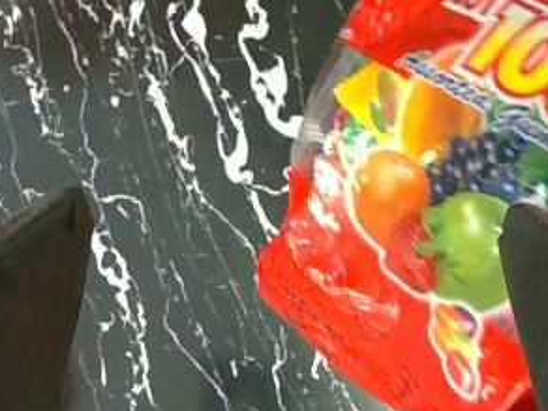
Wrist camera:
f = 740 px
Which one is deeper in the image, the spot at pixel (19, 273) or the spot at pixel (265, 89)?
=> Of the spot at pixel (265, 89) and the spot at pixel (19, 273), the one with the larger depth is the spot at pixel (265, 89).
How far does the spot at pixel (126, 188) lie from the point of view of this shot, in inches?
=> The camera is separated from the spot at pixel (126, 188) by 17.1 inches.
i need the depth for the spot at pixel (308, 134)
(in inches)
=> In camera coordinates, the spot at pixel (308, 134) has a depth of 10.8 inches.
Report the point-to-point distance between the spot at pixel (126, 188) and the spot at pixel (308, 134). (in inches)
=> Measured in 3D, the distance from the spot at pixel (126, 188) to the spot at pixel (308, 134) is 7.4 inches.
Identify the one closer to the camera: the spot at pixel (545, 316) or the spot at pixel (182, 340).
=> Of the spot at pixel (545, 316) and the spot at pixel (182, 340), the lower depth value goes to the spot at pixel (545, 316).
Is the spot at pixel (276, 91) out past 20 inches from the camera?
=> No.
Estimate the true distance between the spot at pixel (182, 340) and the spot at pixel (545, 316). (in inches)
=> The segment joining the spot at pixel (182, 340) and the spot at pixel (545, 316) has a length of 12.4 inches.
